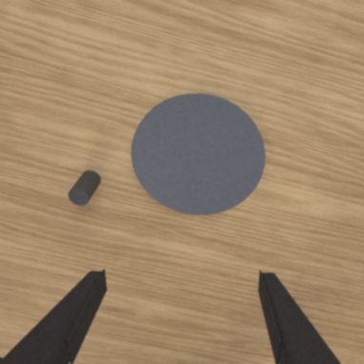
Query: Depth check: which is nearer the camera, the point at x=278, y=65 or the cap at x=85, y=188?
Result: the point at x=278, y=65
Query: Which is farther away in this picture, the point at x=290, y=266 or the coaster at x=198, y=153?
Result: the point at x=290, y=266
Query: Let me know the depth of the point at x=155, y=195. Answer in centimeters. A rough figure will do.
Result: 27 cm
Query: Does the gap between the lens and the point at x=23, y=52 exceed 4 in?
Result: yes
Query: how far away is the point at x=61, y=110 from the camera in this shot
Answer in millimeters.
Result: 247 mm
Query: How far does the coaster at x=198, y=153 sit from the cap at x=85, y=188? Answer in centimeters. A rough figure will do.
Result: 9 cm
